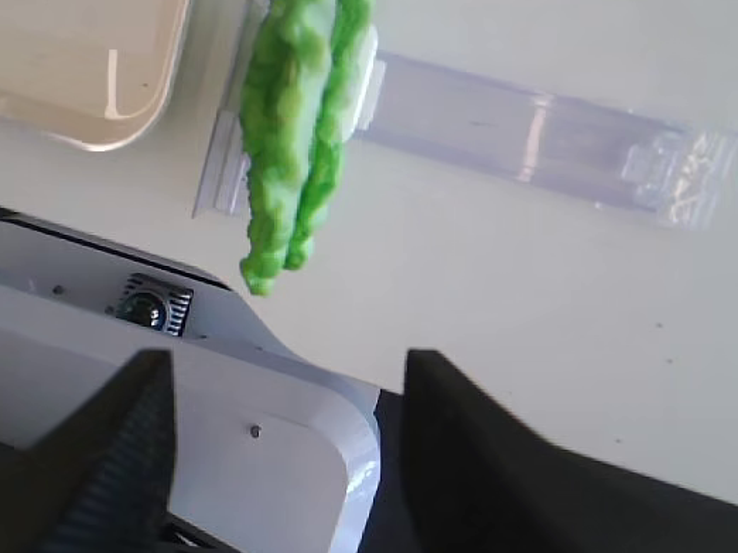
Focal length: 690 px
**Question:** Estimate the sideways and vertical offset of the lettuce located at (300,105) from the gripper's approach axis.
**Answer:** 0.3 cm right; 4.3 cm up.

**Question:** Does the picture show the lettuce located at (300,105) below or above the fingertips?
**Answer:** Above.

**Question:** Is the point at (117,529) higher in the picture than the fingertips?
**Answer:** No.

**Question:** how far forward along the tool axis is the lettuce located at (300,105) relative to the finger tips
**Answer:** 4.6 cm.

